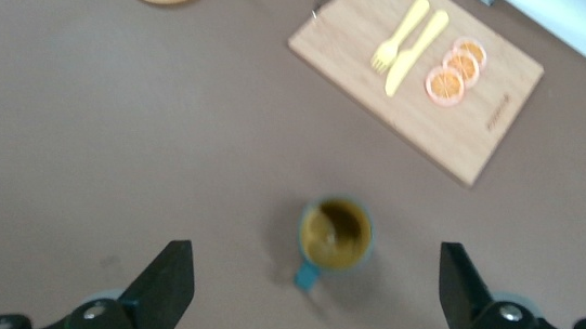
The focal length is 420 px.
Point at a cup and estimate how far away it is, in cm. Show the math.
Position in the image: (335, 226)
Edge pixels: (298, 241), (372, 246)
Span in the image = sqrt((372 - 298)^2 + (246 - 241)^2) = 74 px
True span: about 8.6 cm
Distance from the camera = focal length * true span / span in the image = 420 * 8.6 / 74 = 48.8 cm
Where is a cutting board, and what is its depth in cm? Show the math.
Position in the image: (458, 135)
Edge pixels: (333, 0), (507, 128)
Span in the image = sqrt((507 - 333)^2 + (128 - 0)^2) = 216 px
True span: about 32.5 cm
Distance from the camera = focal length * true span / span in the image = 420 * 32.5 / 216 = 63.2 cm
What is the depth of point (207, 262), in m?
0.505
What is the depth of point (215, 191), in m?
0.536
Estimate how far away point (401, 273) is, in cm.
53.3
